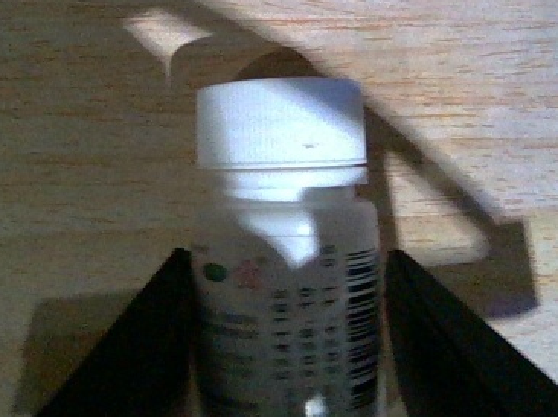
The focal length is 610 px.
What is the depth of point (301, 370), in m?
0.083
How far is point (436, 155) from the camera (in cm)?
11.8
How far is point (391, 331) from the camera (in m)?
0.098
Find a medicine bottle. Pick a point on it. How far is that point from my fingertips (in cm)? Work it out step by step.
Where the fingertips would meet: pixel (286, 272), depth ≈ 10.0 cm
Medicine bottle: pixel (287, 259), depth ≈ 8.3 cm
Forward = object depth - fingertip depth = 8.3 - 10.0 = -1.7 cm
Right of the fingertips ≈ -0.1 cm
Down from the fingertips ≈ -0.6 cm
Straight-line distance = sqrt(forward^2 + right^2 + down^2) = sqrt((-1.7)^2 + (-0.1)^2 + (-0.6)^2) = 1.8 cm
